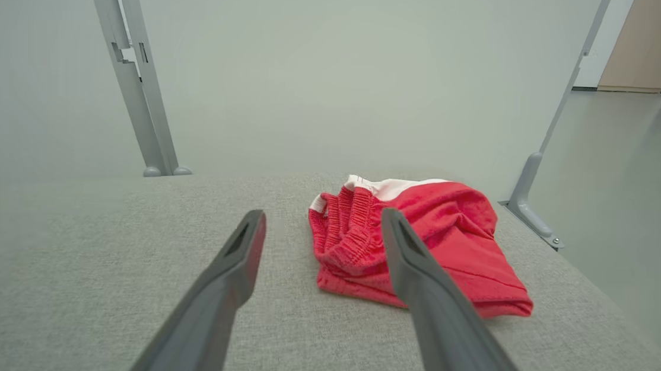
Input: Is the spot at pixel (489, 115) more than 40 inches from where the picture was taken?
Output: No.
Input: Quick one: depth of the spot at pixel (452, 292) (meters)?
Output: About 0.075 meters.
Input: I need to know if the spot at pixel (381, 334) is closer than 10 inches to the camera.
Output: Yes.
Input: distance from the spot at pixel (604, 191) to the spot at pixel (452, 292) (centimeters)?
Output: About 187.5 centimeters.
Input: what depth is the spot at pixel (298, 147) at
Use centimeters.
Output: About 68.3 centimeters.
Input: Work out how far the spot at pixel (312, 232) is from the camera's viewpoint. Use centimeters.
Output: About 26.0 centimeters.
